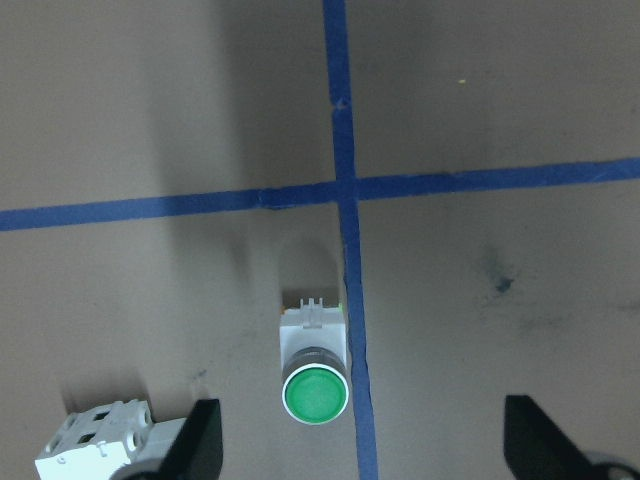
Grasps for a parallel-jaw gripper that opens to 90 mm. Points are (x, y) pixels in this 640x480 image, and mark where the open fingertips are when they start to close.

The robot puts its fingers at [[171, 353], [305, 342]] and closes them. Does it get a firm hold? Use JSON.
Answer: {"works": false, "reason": "finger_hits_object"}

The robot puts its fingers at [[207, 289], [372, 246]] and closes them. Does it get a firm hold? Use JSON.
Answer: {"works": false, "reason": "misses"}

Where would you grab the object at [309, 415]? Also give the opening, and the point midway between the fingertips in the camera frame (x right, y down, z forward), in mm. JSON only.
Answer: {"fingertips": [[255, 355], [370, 352]], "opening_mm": 52, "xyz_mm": [-6, 53, 209]}

